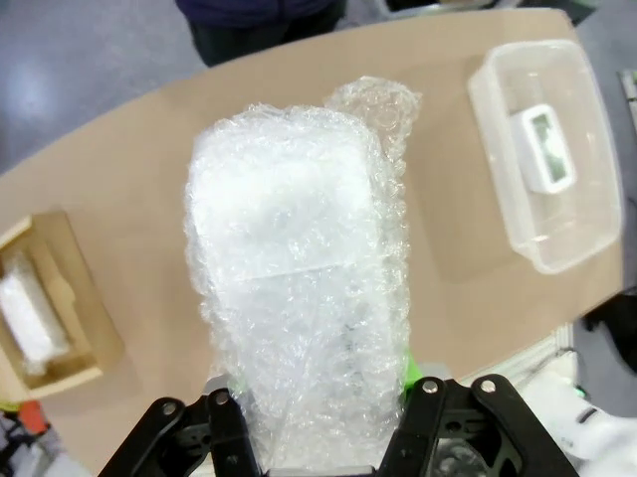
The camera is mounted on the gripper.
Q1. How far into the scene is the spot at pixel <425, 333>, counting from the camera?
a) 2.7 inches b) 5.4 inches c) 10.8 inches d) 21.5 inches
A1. d

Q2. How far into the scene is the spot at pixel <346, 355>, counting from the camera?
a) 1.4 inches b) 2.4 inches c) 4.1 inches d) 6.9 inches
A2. c

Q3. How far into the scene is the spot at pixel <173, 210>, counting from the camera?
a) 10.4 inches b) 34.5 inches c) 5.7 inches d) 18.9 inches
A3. d

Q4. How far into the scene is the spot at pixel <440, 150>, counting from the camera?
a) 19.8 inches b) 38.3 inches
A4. a

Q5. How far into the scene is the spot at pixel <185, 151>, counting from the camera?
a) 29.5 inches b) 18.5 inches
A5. b

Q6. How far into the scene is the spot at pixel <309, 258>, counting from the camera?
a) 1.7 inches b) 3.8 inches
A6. b

